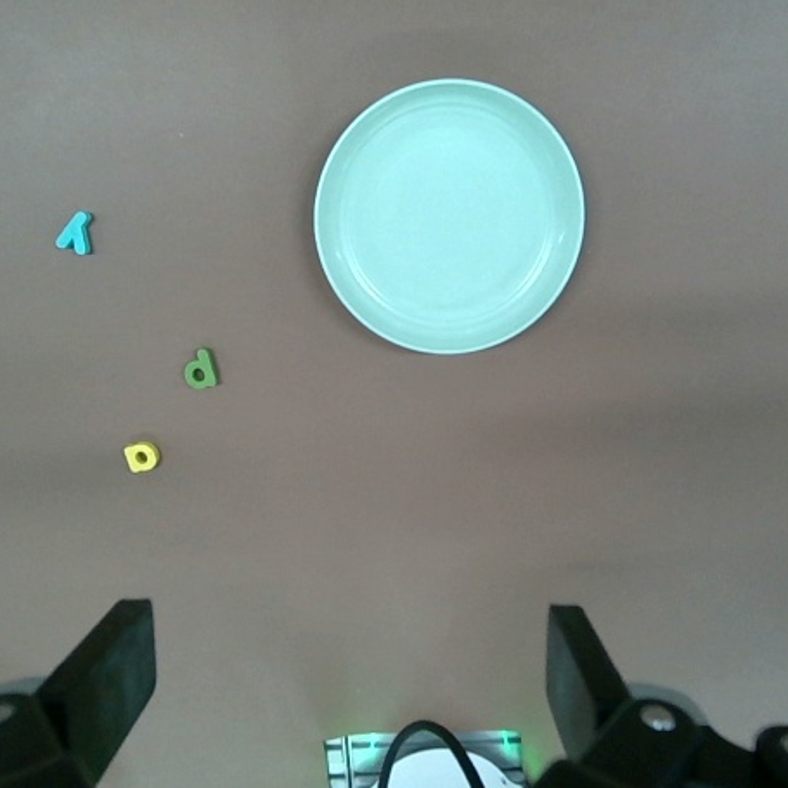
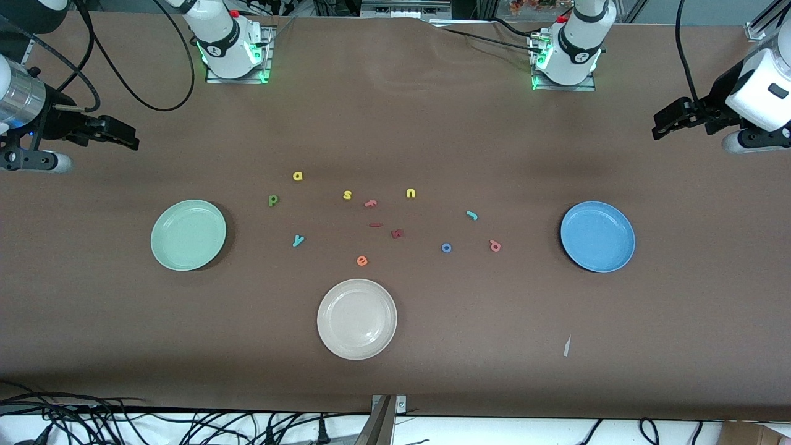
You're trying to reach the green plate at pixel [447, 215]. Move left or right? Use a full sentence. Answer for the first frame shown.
Relative to the gripper, the green plate at pixel [447, 215] is on the right.
